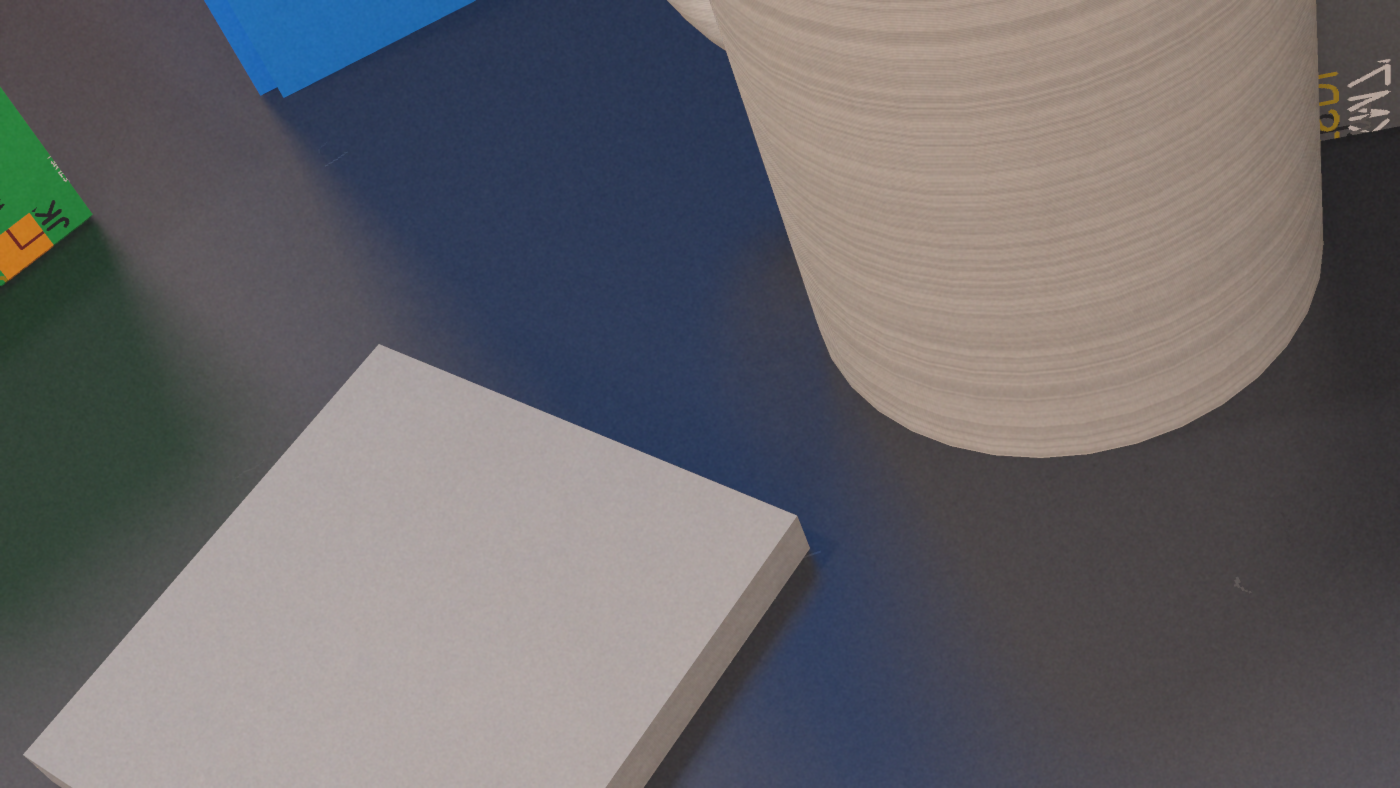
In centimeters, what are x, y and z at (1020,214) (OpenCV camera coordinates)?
(3.5, -2.0, 20.8)

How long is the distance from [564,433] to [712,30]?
0.06 metres

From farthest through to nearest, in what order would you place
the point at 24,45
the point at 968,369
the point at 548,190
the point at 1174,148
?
the point at 24,45
the point at 548,190
the point at 968,369
the point at 1174,148

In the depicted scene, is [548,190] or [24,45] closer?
[548,190]

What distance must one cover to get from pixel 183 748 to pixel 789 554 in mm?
80

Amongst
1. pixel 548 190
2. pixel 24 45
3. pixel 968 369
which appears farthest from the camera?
pixel 24 45

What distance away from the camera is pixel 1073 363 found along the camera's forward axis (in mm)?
227

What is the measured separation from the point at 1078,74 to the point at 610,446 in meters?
0.09

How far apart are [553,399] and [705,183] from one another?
44 millimetres

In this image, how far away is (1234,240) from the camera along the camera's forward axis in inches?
8.68

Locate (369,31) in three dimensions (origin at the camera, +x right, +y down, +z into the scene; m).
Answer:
(-0.057, -0.063, 0.331)

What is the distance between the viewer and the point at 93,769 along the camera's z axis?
242 millimetres

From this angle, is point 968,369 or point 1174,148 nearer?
point 1174,148

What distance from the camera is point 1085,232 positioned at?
0.690 feet

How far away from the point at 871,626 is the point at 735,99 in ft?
0.33

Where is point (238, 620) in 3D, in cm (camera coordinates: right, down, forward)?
(-6.1, 3.0, 25.1)

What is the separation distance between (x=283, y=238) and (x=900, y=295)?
123mm

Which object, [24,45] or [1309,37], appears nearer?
[1309,37]

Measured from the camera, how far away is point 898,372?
0.789 feet

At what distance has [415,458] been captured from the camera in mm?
261

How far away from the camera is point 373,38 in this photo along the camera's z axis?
0.33 m

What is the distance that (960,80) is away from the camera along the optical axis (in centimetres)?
19.4

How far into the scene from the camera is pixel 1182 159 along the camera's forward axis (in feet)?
0.68
